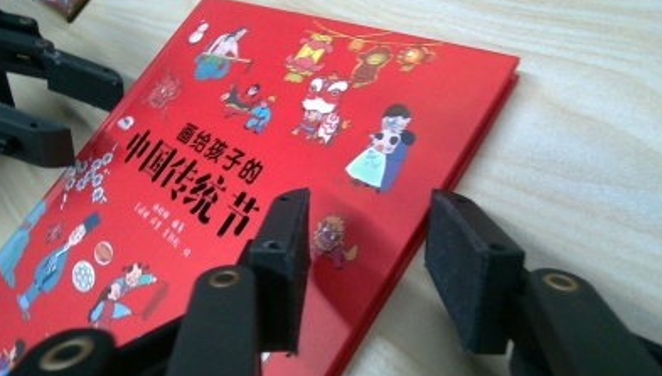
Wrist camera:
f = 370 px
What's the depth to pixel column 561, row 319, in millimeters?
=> Looks like 54 millimeters.
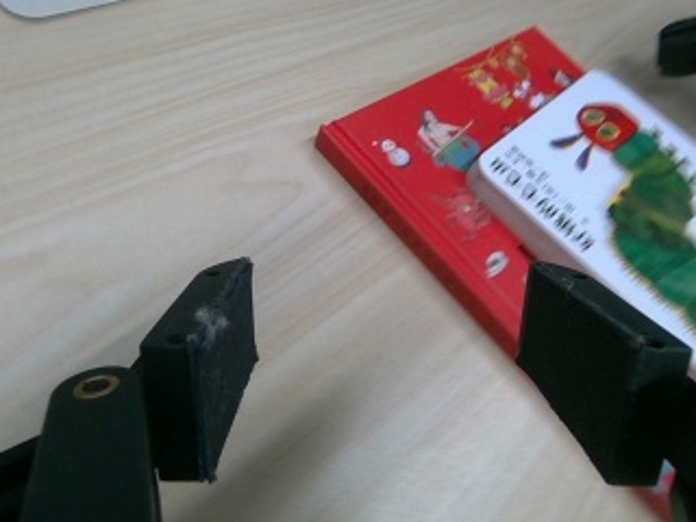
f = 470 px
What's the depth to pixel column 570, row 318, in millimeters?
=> Looks like 84 millimeters.
